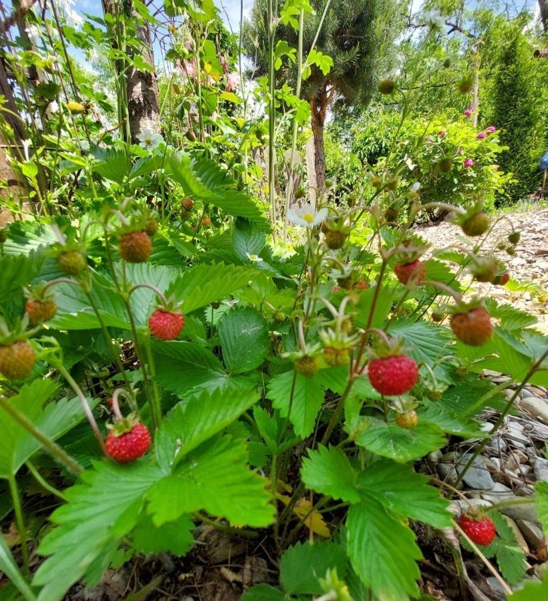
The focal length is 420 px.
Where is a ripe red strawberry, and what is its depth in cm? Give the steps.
Location: (393, 374)
Opposite edges: (369, 376), (418, 372)
Apparent span = √((418 - 369)² + (376 - 372)²) = 49 px
Physical span ≈ 1.4 cm
Depth = focal length · physical span / apparent span = 420 · 1.4 / 49 = 12.0 cm
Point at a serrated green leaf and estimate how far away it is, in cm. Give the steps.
Location: (214, 487)
Opposite edges: (148, 492), (264, 485)
Apparent span = √((264 - 148)² + (492 - 485)²) = 116 px
Physical span ≈ 3.3 cm
Depth = focal length · physical span / apparent span = 420 · 3.3 / 116 = 11.9 cm
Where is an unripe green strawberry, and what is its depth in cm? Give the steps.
Location: (472, 326)
Opposite edges: (450, 323), (492, 329)
Apparent span = √((492 - 450)² + (329 - 323)²) = 42 px
Physical span ≈ 1.3 cm
Depth = focal length · physical span / apparent span = 420 · 1.3 / 42 = 13.0 cm
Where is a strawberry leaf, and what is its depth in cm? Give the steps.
Location: (404, 493)
Opposite edges: (363, 471), (452, 520)
Apparent span = √((452 - 363)² + (520 - 471)²) = 102 px
Physical span ≈ 3.4 cm
Depth = focal length · physical span / apparent span = 420 · 3.4 / 102 = 14.0 cm
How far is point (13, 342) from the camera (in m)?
0.120
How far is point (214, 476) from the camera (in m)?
0.124
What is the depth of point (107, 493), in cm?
12.1
